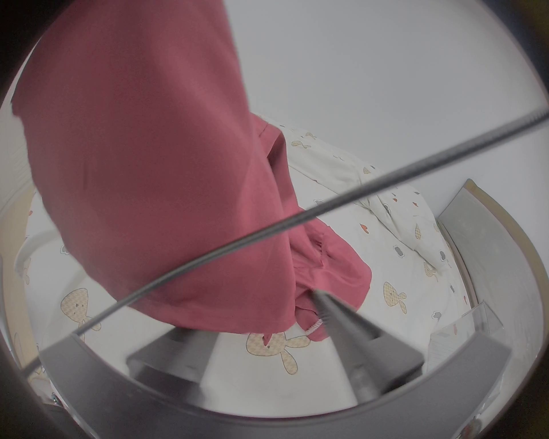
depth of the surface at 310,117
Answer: About 87.0 cm
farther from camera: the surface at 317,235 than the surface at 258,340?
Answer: Yes
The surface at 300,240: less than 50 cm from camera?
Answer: Yes
